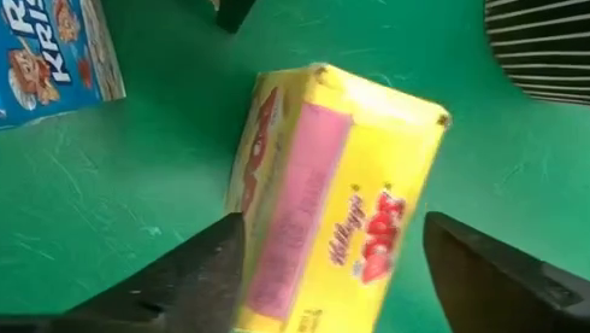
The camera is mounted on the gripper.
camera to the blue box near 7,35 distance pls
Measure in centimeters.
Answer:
Estimated at 9.1 cm.
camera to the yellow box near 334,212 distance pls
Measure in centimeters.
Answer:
Estimated at 9.6 cm.
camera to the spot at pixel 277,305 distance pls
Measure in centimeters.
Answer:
Estimated at 9.9 cm.
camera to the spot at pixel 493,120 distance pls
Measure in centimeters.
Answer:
Estimated at 23.9 cm.
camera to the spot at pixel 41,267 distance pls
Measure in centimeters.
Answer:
Estimated at 20.8 cm.
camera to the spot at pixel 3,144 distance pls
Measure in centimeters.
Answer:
Estimated at 19.2 cm.
